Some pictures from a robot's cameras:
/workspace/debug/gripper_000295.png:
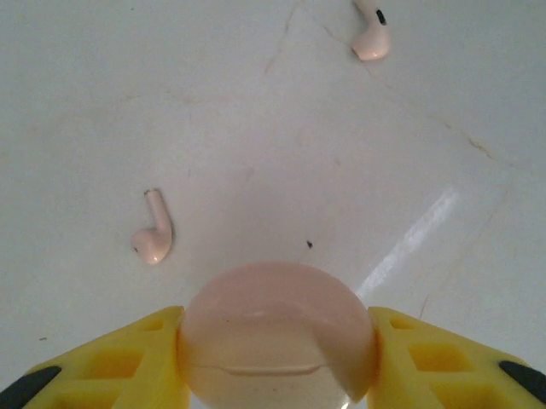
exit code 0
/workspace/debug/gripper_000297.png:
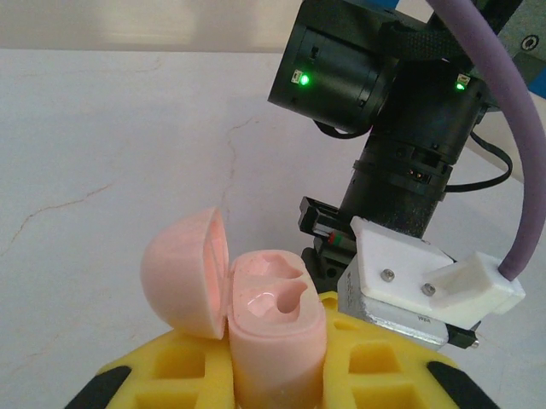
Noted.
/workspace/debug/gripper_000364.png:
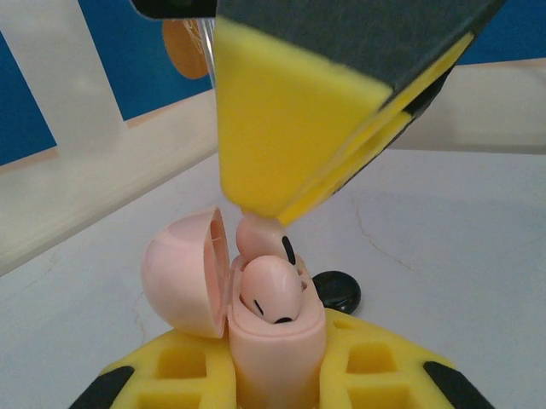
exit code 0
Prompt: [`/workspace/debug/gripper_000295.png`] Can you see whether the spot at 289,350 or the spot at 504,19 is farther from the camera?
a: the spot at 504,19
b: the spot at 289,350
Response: a

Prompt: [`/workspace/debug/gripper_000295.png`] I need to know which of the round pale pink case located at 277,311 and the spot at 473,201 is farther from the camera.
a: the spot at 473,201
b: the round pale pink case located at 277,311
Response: a

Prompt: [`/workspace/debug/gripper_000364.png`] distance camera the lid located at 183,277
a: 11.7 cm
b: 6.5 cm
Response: b

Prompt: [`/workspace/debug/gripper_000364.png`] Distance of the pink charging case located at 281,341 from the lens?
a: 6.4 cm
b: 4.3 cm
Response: a

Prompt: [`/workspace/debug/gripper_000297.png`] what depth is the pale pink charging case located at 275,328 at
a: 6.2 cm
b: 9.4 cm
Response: a

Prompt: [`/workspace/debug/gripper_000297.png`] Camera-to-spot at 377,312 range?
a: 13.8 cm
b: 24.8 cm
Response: a

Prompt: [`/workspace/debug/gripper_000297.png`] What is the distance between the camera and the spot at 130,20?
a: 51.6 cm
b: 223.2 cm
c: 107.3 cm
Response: a

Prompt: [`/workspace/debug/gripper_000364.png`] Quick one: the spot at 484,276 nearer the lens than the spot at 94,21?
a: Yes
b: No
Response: a

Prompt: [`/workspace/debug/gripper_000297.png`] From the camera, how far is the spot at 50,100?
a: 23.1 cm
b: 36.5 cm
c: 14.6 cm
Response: b

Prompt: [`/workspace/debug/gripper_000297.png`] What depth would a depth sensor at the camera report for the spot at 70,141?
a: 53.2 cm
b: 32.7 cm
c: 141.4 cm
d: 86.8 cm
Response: b

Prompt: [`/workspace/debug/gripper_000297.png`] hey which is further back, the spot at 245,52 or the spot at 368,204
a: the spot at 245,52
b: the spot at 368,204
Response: a

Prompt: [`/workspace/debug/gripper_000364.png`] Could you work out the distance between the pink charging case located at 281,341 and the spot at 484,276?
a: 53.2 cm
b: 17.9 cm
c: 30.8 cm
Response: c

